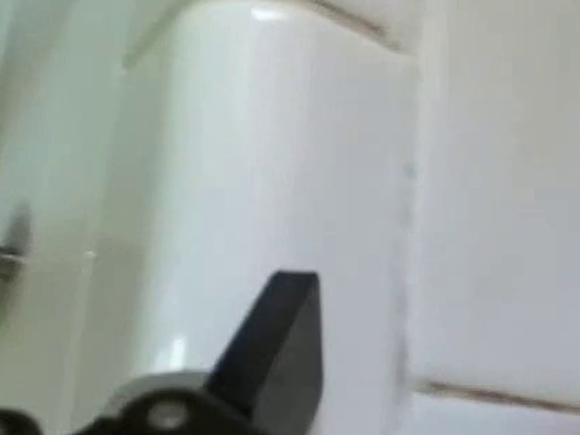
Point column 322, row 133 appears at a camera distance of 7 inches.
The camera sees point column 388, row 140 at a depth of 7 inches.
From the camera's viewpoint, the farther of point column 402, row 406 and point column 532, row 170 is point column 532, row 170.
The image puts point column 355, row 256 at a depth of 7 inches.
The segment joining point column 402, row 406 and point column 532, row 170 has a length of 2 inches.
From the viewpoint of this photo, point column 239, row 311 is 7 inches away.
